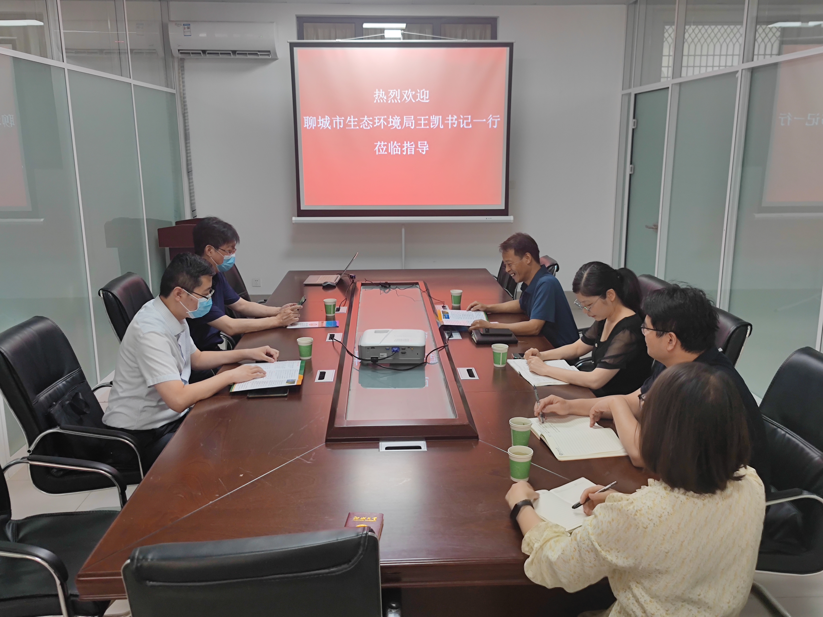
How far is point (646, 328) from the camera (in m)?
2.80
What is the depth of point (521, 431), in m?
2.78
